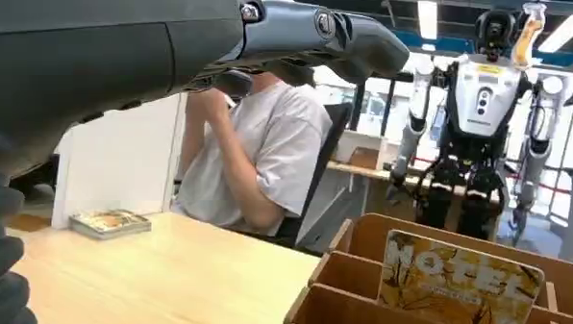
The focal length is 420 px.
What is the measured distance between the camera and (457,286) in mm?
135

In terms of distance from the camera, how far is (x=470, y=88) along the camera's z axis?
182.3cm

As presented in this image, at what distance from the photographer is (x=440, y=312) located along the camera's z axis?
0.142 metres

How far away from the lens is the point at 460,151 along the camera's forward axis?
1949 millimetres

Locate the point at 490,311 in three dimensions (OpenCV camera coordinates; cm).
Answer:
(6.7, 4.9, 13.4)

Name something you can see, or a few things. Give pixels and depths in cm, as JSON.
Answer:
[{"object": "card", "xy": [460, 284], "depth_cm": 13.4}]

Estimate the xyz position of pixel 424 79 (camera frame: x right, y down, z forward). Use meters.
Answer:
(0.636, -0.381, 1.931)

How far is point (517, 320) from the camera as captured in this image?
13.1cm

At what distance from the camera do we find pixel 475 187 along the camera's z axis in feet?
6.268

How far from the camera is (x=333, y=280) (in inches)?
6.91

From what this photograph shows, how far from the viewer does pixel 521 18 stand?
184.2cm
